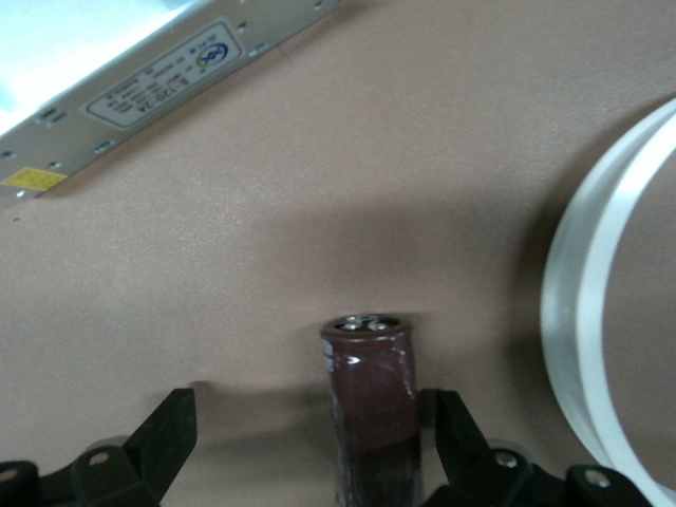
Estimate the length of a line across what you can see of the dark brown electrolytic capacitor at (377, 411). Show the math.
Real span ~ 2.7 cm
Endpoints: (333, 416), (418, 407)
Span in the image = sqrt((418 - 333)**2 + (416 - 407)**2) = 85 px
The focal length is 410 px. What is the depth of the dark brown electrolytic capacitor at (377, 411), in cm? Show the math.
Distance from the camera = focal length * real span / span in the image = 410 * 2.7 / 85 = 13.0 cm
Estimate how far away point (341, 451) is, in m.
0.13
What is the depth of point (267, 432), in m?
0.15
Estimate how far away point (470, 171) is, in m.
0.14
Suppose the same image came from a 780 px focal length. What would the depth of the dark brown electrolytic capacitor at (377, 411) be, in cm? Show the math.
Distance from the camera = focal length * real span / span in the image = 780 * 2.7 / 85 = 24.8 cm
